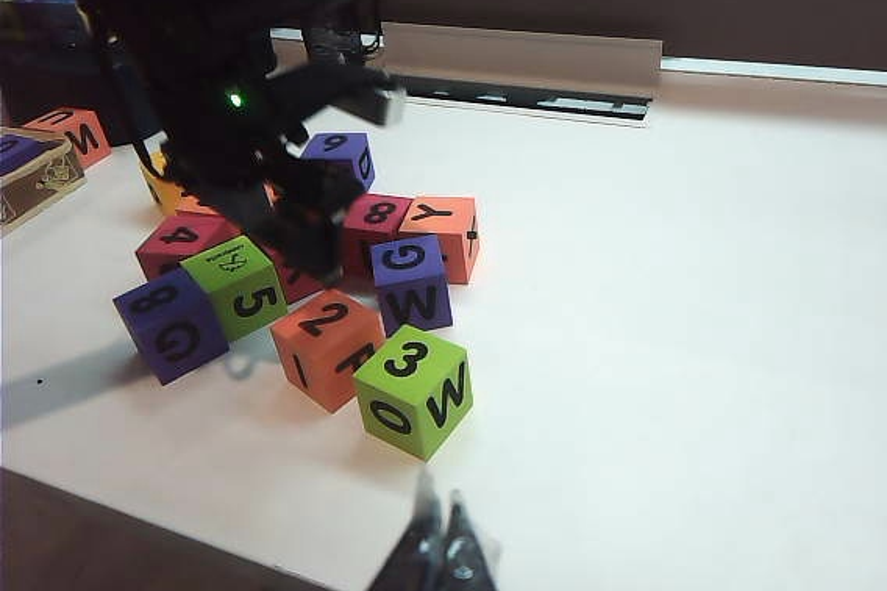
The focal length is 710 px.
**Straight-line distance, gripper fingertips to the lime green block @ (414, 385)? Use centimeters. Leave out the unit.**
32.4

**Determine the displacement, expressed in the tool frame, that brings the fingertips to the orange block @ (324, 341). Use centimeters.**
11.4 left, then 21.0 down, then 28.6 forward

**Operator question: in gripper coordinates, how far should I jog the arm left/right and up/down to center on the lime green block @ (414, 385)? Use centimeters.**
5.1 left, then 20.7 down

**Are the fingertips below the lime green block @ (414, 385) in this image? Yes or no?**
yes

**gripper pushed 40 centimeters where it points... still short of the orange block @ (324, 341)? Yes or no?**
no

